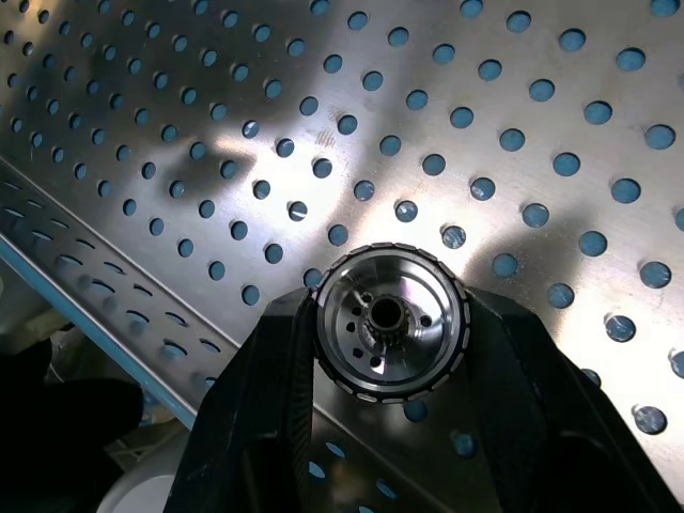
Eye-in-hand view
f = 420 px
<question>Distance, the surface at (212, 221) to the metal rollers @ (392, 324)?</question>
<answer>Just about 8.7 cm.</answer>
<question>Distance, the surface at (32, 117) to the surface at (83, 60)?</question>
<answer>Just about 3.7 cm.</answer>
<question>Distance, the surface at (335, 29) to the surface at (251, 426)?</question>
<answer>Just about 13.4 cm.</answer>
<question>Distance, the surface at (174, 190) to the surface at (88, 259)?</question>
<answer>Just about 4.2 cm.</answer>
<question>Can you tell how far the metal rollers @ (392, 324) is from the camera?</question>
<answer>Maybe 9.3 cm.</answer>
